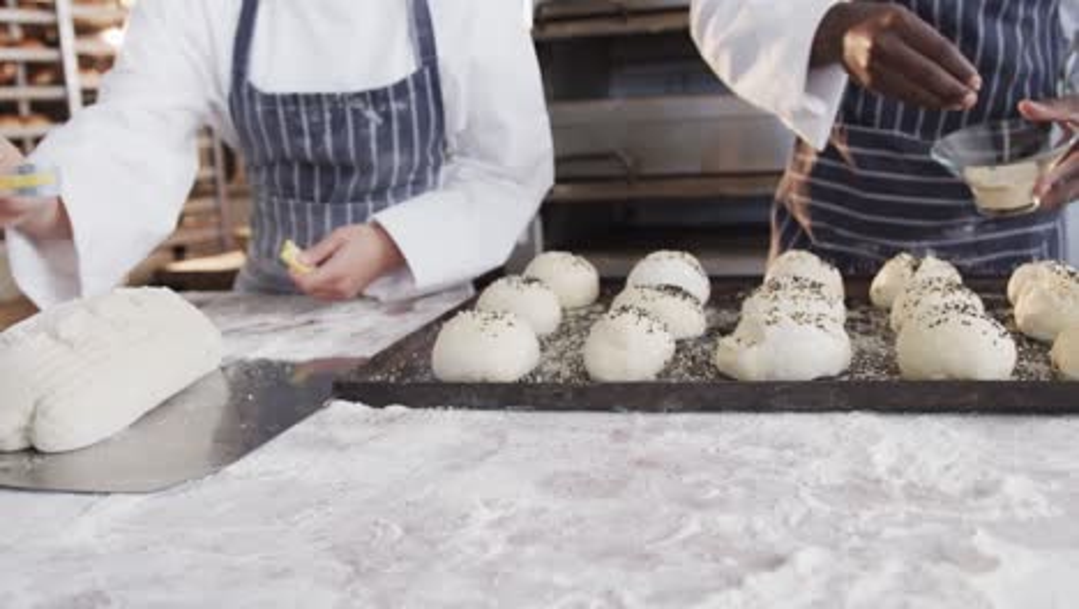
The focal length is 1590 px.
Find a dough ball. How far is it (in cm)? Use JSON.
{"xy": [785, 349], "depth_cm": 106.7}
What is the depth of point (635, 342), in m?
1.08
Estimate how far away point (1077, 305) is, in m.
1.11
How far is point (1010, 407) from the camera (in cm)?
99.0
